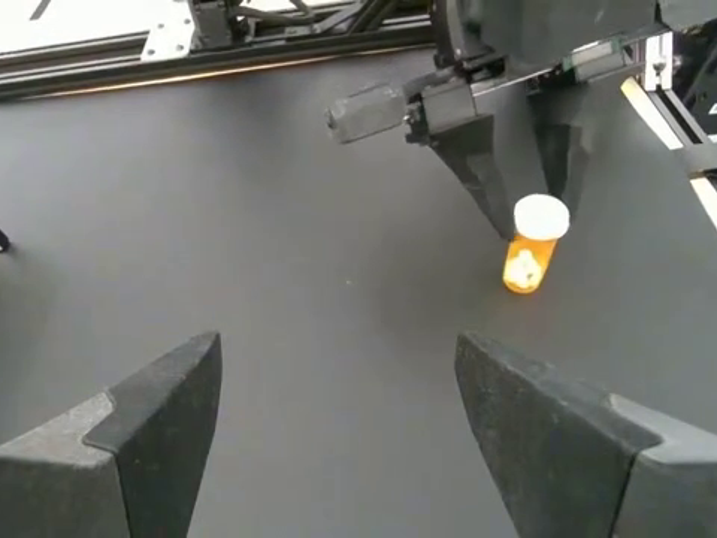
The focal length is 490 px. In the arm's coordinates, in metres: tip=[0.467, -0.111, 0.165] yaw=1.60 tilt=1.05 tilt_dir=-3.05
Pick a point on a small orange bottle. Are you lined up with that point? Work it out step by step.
Small orange bottle: at (541, 214)
Spot straight below the gripper: (351, 531)
Error right in the picture ≈ 0.113 m
Error up in the picture ≈ 0.135 m
Picture right, in the arm's axes = (cos(yaw), sin(yaw)) = (cos(1.60), sin(1.60)) = (-0.029, 1.000)
Picture up, in the arm's axes = (-sin(yaw), cos(yaw)) = (-1.000, -0.029)
Move = error right · picture right + error up · picture up = 0.113 · (-0.029, 1.000) + 0.135 · (-1.000, -0.029) = (-0.138, 0.109) m
Goal = tip + move = (0.467, -0.111) + (-0.138, 0.109) = (0.329, -0.002) m
Length of the move = √((-0.138)² + 0.109²) = 0.176 m
Lined up (within 0.02 m)? 0.176 ≥ 0.02, so no
